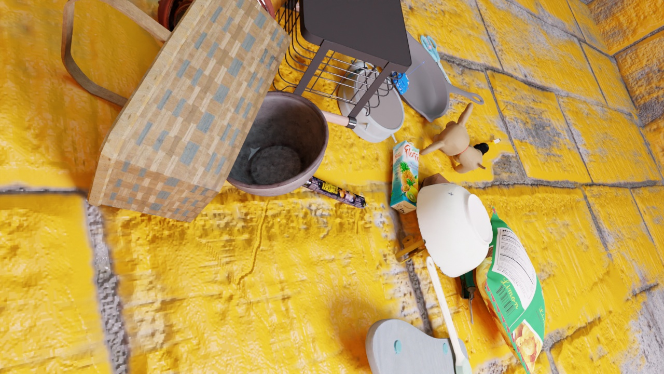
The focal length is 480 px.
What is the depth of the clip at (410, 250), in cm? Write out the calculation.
Edge pixels: (395, 257), (424, 240)
Actual size ≈ 5.3 cm
Size in the image = sqrt((424 - 395)^2 + (257 - 240)^2) = 34 px
Depth = focal length * actual size / size in the image = 480 * 5.3 / 34 = 74.8 cm
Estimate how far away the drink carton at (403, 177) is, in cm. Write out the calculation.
Edge pixels: (406, 141), (403, 213)
Actual size ≈ 12.4 cm
Size in the image = sqrt((406 - 403)^2 + (213 - 141)^2) = 72 px
Depth = focal length * actual size / size in the image = 480 * 12.4 / 72 = 82.7 cm
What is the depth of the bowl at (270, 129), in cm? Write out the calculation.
Edge pixels: (303, 96), (257, 195)
Actual size ≈ 13.4 cm
Size in the image = sqrt((303 - 257)^2 + (195 - 96)^2) = 109 px
Depth = focal length * actual size / size in the image = 480 * 13.4 / 109 = 59.0 cm
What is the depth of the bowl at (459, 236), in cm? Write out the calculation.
Edge pixels: (452, 183), (452, 277)
Actual size ≈ 15.0 cm
Size in the image = 277 - 183 = 94 px
Depth = focal length * actual size / size in the image = 480 * 15.0 / 94 = 76.6 cm
